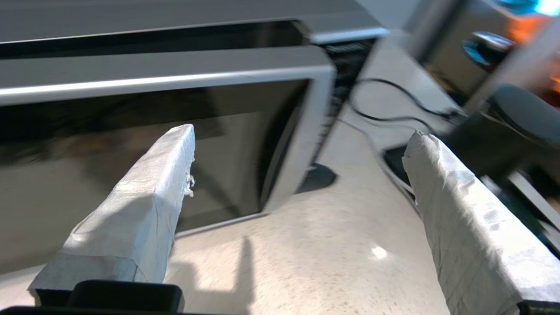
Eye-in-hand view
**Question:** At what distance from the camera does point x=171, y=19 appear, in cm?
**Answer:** Roughly 23.1 centimetres from the viewpoint.

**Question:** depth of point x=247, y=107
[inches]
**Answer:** Looks like 9.8 inches.

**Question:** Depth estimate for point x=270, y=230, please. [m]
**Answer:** Around 0.472 metres.

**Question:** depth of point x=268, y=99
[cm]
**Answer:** Looks like 24.9 centimetres.

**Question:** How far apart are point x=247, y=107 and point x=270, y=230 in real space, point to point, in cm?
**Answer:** Just about 26.5 centimetres.

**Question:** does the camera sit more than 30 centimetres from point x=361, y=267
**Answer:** Yep.

